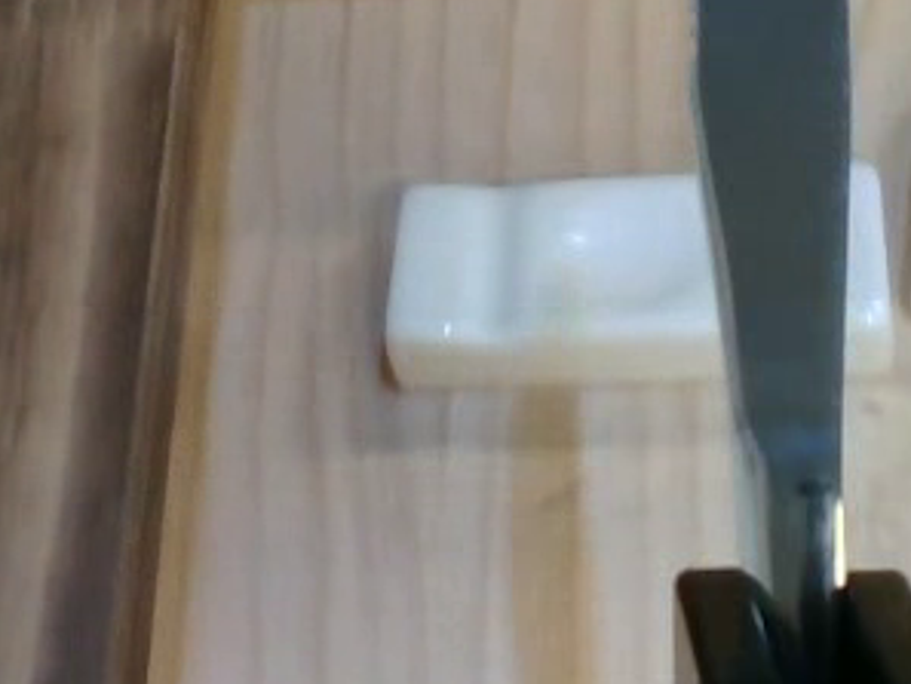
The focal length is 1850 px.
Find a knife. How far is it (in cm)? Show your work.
Position in the image: (774, 4)
Edges: (703, 159), (848, 159)
Size in the image = 848 - 703 = 145 px
Real size: about 1.3 cm
Distance from the camera = focal length * real size / size in the image = 1850 * 1.3 / 145 = 16.6 cm
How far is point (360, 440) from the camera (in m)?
0.40
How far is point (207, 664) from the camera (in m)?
0.39
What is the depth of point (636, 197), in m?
0.40
